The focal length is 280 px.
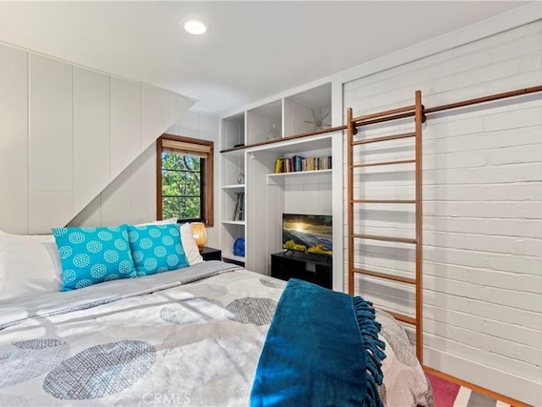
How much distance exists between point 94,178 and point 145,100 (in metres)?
0.88

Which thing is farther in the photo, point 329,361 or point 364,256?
point 364,256

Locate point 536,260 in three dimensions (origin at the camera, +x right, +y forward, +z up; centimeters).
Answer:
(165, 178, -36)

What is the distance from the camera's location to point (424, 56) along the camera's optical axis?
218 cm

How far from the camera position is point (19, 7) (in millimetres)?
1623

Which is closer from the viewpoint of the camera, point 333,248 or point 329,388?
point 329,388

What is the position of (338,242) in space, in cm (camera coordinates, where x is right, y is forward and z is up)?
(64, 266, -37)

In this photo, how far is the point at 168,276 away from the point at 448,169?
2159 millimetres

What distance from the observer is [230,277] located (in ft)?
6.26

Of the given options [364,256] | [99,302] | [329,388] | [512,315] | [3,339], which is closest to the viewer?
[329,388]

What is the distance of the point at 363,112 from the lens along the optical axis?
2.55 m

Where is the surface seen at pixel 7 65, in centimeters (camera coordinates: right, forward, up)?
(-190, 194, 99)

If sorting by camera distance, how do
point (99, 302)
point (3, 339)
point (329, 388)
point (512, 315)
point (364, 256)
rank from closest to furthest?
point (329, 388)
point (3, 339)
point (99, 302)
point (512, 315)
point (364, 256)

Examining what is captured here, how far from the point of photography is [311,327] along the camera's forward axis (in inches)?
42.1

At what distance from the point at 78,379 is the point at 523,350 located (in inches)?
95.7

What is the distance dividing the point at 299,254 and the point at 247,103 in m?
1.95

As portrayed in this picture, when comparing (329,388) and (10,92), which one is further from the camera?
(10,92)

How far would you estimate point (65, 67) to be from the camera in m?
2.16

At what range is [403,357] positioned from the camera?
45.1 inches

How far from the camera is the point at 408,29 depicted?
6.48 feet

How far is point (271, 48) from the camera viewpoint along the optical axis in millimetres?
2157

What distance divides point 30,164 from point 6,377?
5.74 feet

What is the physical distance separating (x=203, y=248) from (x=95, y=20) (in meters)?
2.35
